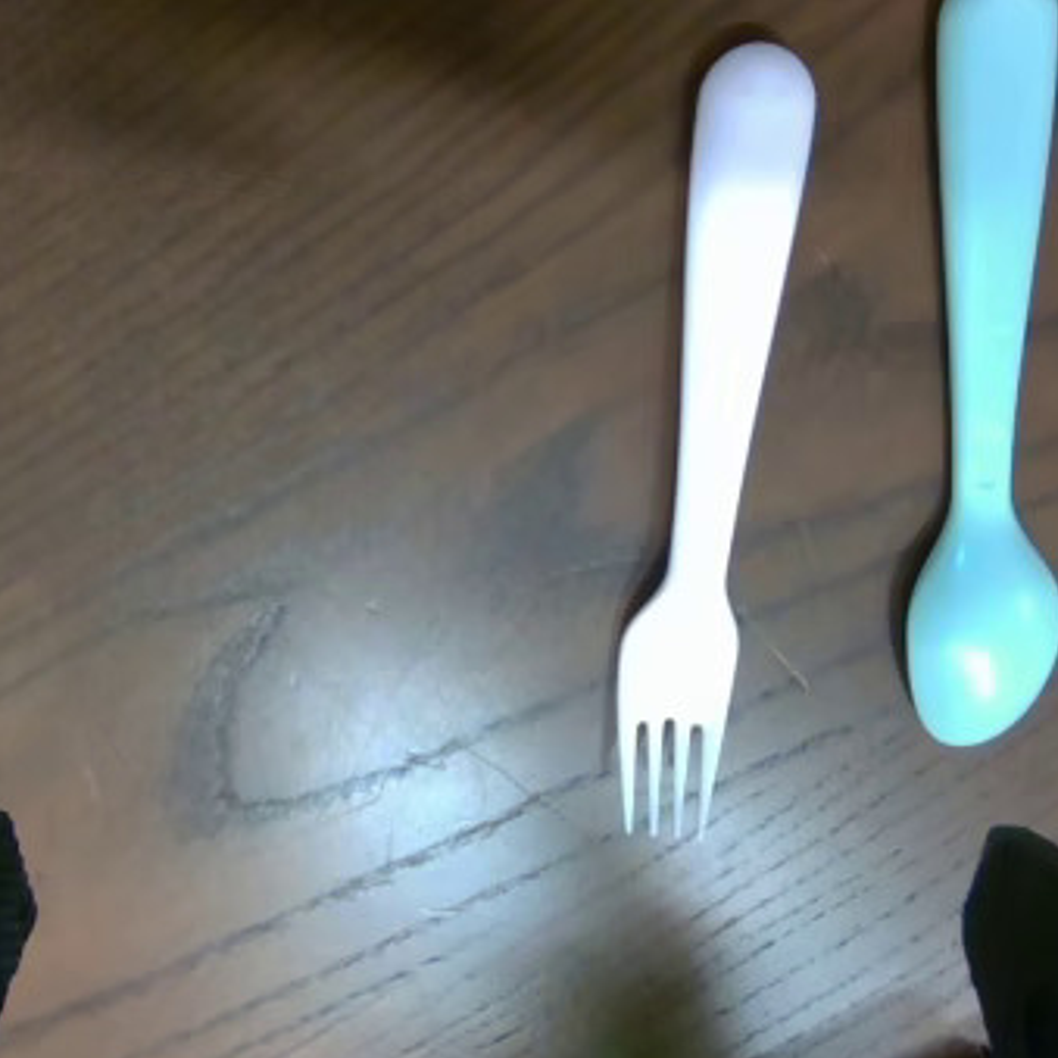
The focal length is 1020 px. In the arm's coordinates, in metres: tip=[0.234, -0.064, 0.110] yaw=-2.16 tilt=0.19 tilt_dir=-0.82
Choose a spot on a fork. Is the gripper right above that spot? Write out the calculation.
Fork: at (756, 95)
Going straight down, the gripper lands at: (457, 554)
Gap right in the image ≈ 0.055 m
Gap up in the image ≈ 0.091 m
Image right, in the arm's axes = (cos(yaw), sin(yaw)) = (cos(-2.16), sin(-2.16)) = (-0.556, -0.831)
Image up, in the arm's axes = (-sin(yaw), cos(yaw)) = (0.831, -0.556)
Move = gap right × image right + gap up × image up = 0.055 × (-0.556, -0.831) + 0.091 × (0.831, -0.556) = (0.045, -0.096) m
Target = tip + move = (0.234, -0.064) + (0.045, -0.096) = (0.279, -0.160) m
Length of the move = √(0.045² + (-0.096)²) = 0.106 m
Lined up (within 0.02 m)? 0.106 ≥ 0.02, so no
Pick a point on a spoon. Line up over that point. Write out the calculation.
Spoon: at (984, 613)
Going straight down, the gripper lands at: (457, 554)
Gap right in the image ≈ 0.110 m
Gap up in the image ≈ -0.010 m
Image right, in the arm's axes = (cos(yaw), sin(yaw)) = (cos(-2.16), sin(-2.16)) = (-0.556, -0.831)
Image up, in the arm's axes = (-sin(yaw), cos(yaw)) = (0.831, -0.556)
Move = gap right × image right + gap up × image up = 0.110 × (-0.556, -0.831) + (-0.010) × (0.831, -0.556) = (-0.069, -0.086) m
Target = tip + move = (0.234, -0.064) + (-0.069, -0.086) = (0.165, -0.150) m
Length of the move = √((-0.069)² + (-0.086)²) = 0.110 m
Lined up already (within 0.02 m)? 0.110 ≥ 0.02, so no
